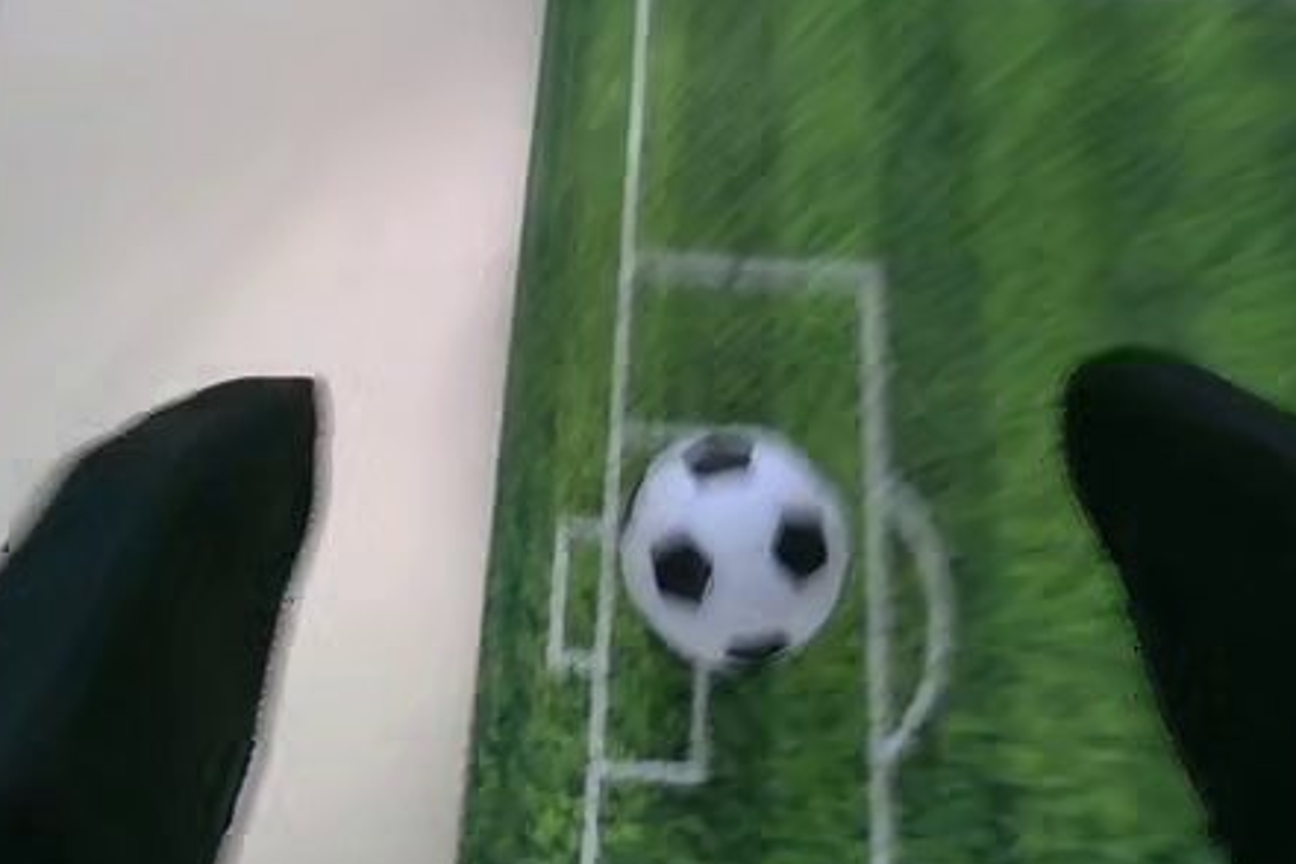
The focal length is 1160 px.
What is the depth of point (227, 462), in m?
0.08
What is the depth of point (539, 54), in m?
0.16
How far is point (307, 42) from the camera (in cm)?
16.4
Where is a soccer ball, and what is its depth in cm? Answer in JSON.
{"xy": [736, 536], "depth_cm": 11.9}
